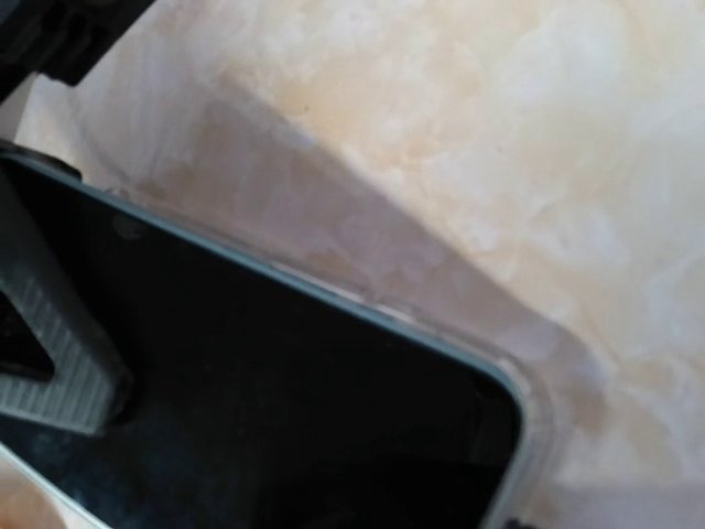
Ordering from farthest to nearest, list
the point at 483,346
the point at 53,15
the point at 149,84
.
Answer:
the point at 149,84
the point at 53,15
the point at 483,346

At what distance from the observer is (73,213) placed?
0.404ft

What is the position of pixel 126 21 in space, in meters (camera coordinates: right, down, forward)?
(-0.063, -0.069, 0.146)

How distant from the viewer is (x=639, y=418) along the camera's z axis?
3.37 inches

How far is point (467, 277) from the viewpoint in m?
0.109

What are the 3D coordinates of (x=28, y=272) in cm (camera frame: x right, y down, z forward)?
(-7.0, 0.2, 11.3)

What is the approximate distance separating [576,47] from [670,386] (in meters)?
0.065

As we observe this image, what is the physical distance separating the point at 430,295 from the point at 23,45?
117 millimetres

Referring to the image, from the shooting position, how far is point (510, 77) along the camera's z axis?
4.26 inches

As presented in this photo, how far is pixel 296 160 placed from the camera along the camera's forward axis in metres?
0.141

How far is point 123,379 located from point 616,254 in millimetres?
99

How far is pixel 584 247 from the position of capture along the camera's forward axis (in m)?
0.095

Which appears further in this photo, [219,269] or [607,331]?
[219,269]

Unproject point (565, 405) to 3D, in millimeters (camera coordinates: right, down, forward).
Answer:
(38, 25, 93)

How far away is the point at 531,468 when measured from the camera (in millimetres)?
94

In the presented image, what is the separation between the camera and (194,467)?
0.107m

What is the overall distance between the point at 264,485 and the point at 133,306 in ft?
0.153

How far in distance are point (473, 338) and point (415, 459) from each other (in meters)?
0.026

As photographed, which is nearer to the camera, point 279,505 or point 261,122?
point 279,505

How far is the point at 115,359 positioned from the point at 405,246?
2.61 inches

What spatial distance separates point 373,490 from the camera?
95 millimetres

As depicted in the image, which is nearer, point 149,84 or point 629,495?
point 629,495

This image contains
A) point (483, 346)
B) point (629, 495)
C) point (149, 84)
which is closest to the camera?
point (629, 495)
